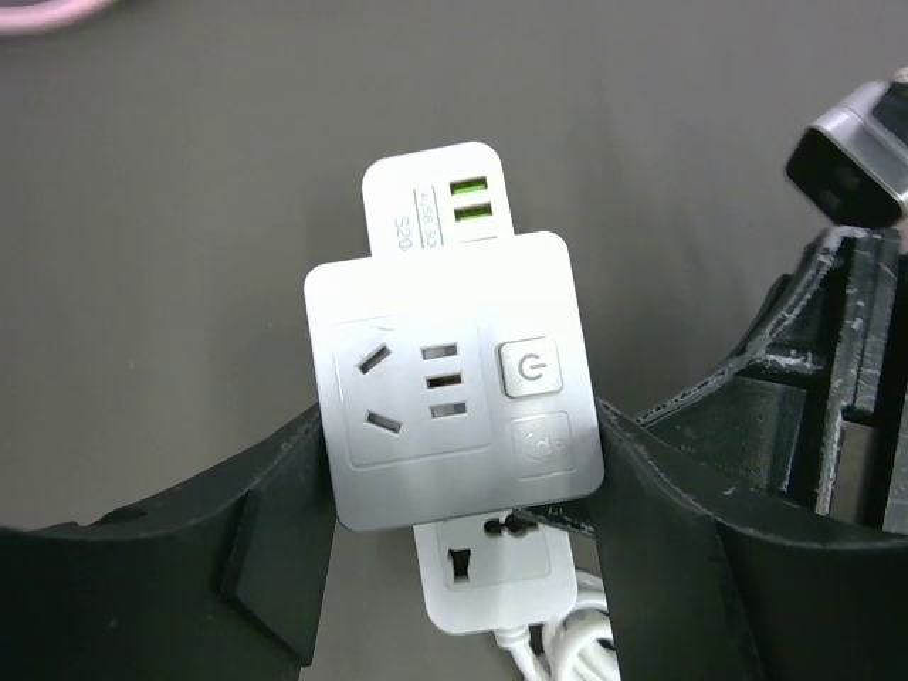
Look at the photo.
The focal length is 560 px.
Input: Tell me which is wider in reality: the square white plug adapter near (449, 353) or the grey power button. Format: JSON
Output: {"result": "square white plug adapter"}
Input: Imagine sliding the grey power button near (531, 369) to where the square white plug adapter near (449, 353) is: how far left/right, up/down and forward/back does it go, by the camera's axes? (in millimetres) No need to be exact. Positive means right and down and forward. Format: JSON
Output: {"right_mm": -17, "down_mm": -3, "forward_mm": 1}
